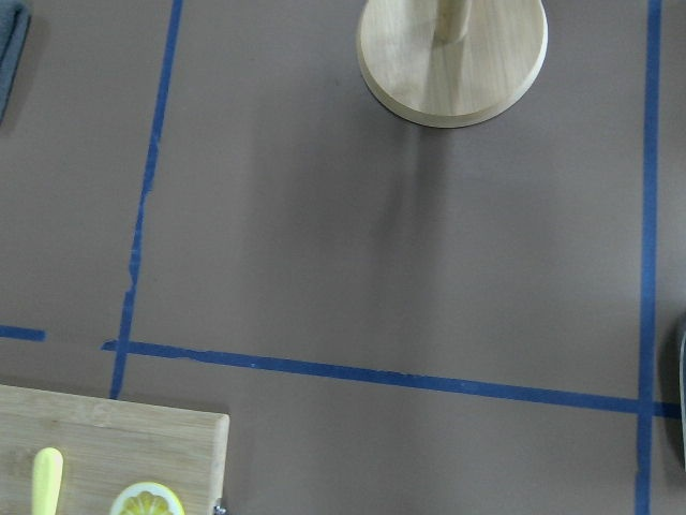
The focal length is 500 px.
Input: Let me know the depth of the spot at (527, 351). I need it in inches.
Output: 14.4in
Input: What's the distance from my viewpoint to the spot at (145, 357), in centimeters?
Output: 40.6cm
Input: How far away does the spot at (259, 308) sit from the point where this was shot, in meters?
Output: 0.399m
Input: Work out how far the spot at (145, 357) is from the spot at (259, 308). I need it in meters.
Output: 0.104m
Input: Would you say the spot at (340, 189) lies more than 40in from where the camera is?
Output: no
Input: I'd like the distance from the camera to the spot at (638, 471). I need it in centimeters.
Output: 34.5cm
